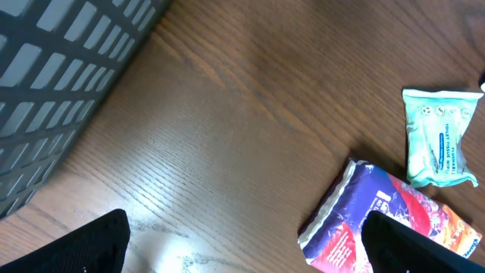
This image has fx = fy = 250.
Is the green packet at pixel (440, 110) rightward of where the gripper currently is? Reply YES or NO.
YES
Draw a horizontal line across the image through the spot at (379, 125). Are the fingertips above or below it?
The fingertips appear below the spot at (379, 125) in the image.
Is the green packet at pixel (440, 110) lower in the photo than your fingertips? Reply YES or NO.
NO.
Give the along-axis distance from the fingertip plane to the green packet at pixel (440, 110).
Roughly 0.216 m ahead of the tips.
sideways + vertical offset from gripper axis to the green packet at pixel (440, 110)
It's 0.245 m right and 0.031 m down.
